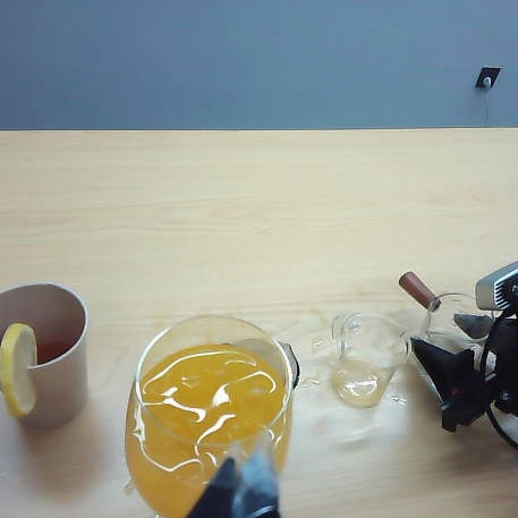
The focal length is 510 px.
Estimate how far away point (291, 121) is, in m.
1.992
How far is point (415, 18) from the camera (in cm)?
188.1
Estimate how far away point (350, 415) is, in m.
0.438
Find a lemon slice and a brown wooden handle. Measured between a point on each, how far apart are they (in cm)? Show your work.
Lemon slice: pixel (17, 350), depth ≈ 30.7 cm
Brown wooden handle: pixel (410, 282), depth ≈ 50.9 cm
Gap in the image plane ≈ 28.3 cm
Depth gap = 50.9 - 30.7 = 20.2 cm
Straight-line distance = sqrt(gap in the image plane^2 + depth gap^2) = sqrt(28.3^2 + 20.2^2) = 34.8 cm
